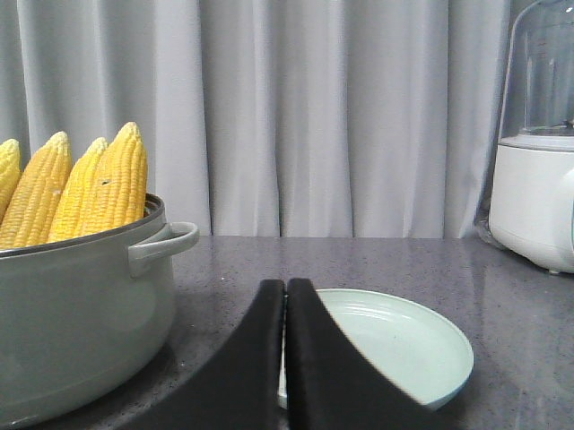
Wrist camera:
the green plate at (413, 345) distance from lens	391 mm.
point (411, 341) distance from lens	397 mm.
the corn at (75, 193) distance from lens	418 mm.
